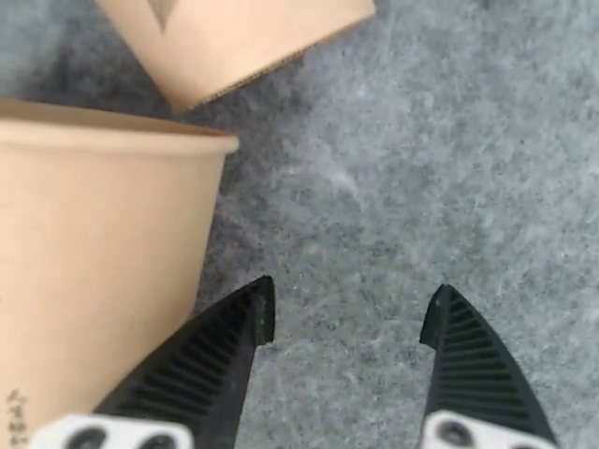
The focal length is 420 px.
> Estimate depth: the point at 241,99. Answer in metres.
It's about 0.126 m away.
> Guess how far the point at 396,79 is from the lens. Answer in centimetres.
The camera is 13.3 cm from the point at 396,79.
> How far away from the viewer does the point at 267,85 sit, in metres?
It's about 0.127 m away.
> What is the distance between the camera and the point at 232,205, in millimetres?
The point at 232,205 sits about 131 mm away.
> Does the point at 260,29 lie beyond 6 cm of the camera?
yes
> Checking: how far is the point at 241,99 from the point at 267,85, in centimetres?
Somewhere around 0.9 cm.
